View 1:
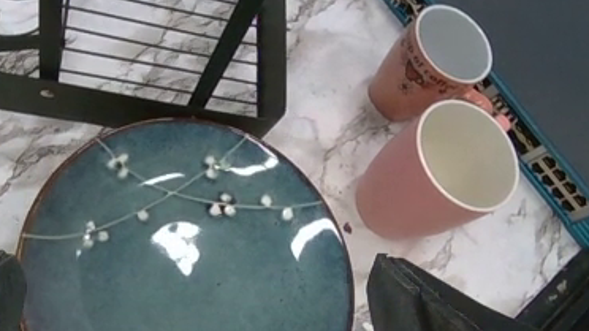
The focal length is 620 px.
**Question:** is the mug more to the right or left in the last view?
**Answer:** right

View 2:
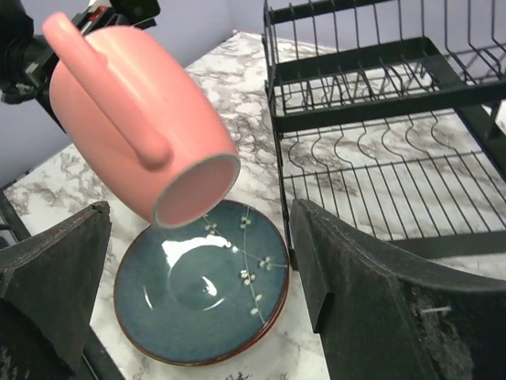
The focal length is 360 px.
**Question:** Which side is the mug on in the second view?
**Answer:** left

